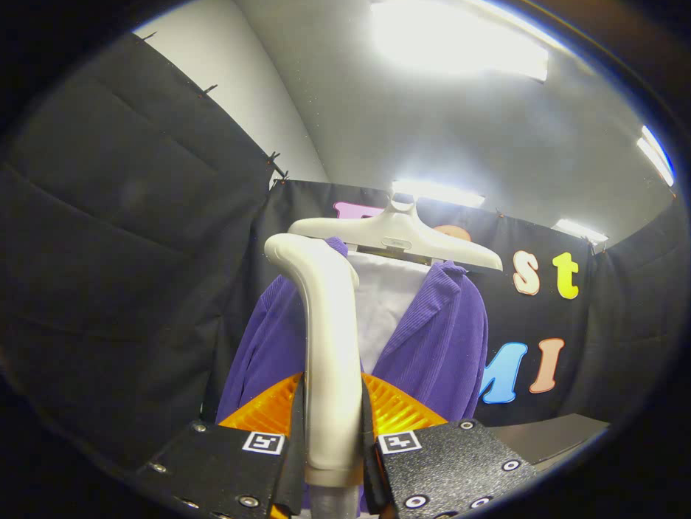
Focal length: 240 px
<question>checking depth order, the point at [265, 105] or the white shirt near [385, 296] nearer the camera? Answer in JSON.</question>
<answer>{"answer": "white shirt near [385, 296]"}</answer>
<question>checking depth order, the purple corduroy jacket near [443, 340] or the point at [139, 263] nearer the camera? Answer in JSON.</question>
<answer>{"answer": "purple corduroy jacket near [443, 340]"}</answer>
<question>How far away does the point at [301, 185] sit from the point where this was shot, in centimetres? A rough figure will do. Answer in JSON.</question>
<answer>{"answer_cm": 125}</answer>
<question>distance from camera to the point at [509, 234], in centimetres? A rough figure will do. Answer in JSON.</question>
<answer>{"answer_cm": 98}</answer>
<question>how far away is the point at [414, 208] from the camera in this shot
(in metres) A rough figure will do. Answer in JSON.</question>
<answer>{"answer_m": 0.42}</answer>
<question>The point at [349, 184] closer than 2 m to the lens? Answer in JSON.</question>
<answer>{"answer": false}</answer>
